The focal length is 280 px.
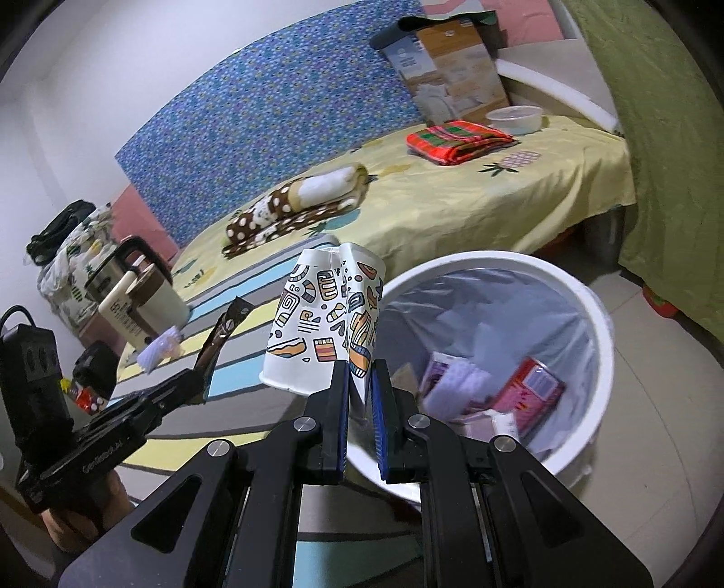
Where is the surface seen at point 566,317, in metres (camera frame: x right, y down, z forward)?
(0.190, 0.016, 0.194)

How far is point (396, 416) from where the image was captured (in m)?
0.082

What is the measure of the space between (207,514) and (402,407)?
69 mm

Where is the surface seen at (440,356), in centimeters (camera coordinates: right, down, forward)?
(10.9, 7.1, 33.1)

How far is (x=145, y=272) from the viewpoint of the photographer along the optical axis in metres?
0.441

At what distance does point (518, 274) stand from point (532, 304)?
0.033 metres

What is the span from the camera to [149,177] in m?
1.206

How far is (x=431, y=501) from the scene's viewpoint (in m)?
0.049

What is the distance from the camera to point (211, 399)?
0.291 metres

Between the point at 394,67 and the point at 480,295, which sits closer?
the point at 480,295

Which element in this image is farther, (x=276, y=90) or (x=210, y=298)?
(x=276, y=90)

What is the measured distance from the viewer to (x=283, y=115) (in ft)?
3.841

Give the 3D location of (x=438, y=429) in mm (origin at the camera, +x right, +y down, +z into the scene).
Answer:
(25, 39, 74)

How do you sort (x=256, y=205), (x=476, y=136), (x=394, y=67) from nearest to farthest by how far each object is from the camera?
(x=476, y=136)
(x=256, y=205)
(x=394, y=67)

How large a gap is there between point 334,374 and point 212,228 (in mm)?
1533

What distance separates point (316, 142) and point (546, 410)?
1.481 meters

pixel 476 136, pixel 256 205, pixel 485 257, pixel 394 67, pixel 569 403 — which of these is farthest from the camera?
pixel 394 67

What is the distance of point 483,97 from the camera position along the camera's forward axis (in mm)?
842

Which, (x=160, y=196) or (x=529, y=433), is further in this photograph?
(x=160, y=196)

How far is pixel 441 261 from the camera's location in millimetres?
288

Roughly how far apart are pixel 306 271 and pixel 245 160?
57.66 inches

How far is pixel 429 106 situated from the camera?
1.045 m

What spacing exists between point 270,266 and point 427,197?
38.5 cm
